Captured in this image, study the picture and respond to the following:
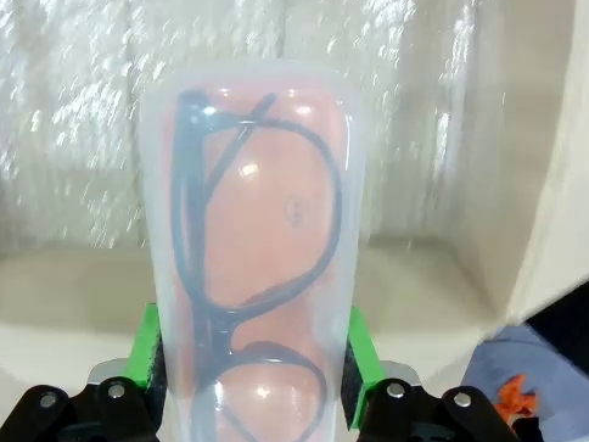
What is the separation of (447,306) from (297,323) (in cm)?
15.8

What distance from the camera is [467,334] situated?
0.234 metres

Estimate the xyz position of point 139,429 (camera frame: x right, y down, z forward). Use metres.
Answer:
(-0.033, 0.045, 0.083)

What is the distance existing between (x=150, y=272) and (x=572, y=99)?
26.4 centimetres

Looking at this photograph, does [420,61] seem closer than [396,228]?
Yes

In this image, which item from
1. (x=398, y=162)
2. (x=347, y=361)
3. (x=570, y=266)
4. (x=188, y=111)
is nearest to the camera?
(x=188, y=111)

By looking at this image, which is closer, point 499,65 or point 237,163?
point 237,163

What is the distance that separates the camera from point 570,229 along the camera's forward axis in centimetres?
22.1

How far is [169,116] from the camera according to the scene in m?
0.108

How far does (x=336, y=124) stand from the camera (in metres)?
0.113

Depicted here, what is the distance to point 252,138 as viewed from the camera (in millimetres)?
110

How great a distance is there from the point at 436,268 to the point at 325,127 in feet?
0.649

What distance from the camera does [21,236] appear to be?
27.3 cm

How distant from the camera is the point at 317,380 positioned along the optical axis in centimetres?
12.9

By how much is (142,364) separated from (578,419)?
264.7 cm

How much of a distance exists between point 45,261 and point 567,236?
0.330 m

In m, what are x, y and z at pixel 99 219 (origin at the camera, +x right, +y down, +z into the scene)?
(-0.133, -0.001, 0.281)

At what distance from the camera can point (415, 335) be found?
233 millimetres

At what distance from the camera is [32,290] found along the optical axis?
9.36 inches

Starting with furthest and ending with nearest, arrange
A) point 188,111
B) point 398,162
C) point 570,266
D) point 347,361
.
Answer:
point 398,162 > point 570,266 > point 347,361 > point 188,111

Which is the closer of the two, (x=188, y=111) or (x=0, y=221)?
(x=188, y=111)

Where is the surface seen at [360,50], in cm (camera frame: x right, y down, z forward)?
(4.1, -10.2, 25.0)

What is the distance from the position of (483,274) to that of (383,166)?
96mm
